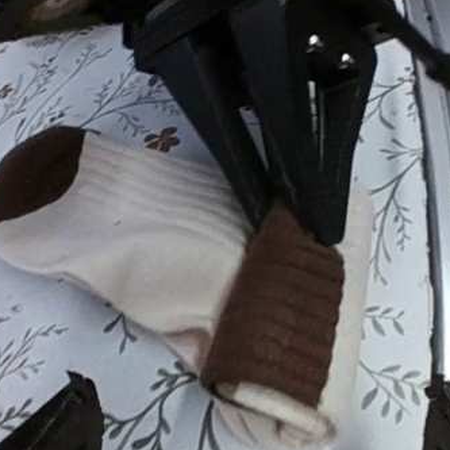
In the camera image, the socks at pixel column 156, row 237 is absent from which side of the brown cuff at pixel column 280, row 311: right or left? Format: JSON
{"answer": "right"}
In the camera image, which way does the gripper travel when it goes straight from the brown cuff at pixel column 280, row 311 over to the socks at pixel column 156, row 237: left or right? Format: JSON
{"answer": "left"}
If you crop this photo a little at a time from the bottom edge, which of the brown cuff at pixel column 280, row 311 or the socks at pixel column 156, row 237 gets cut off first? Format: JSON
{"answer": "the brown cuff"}
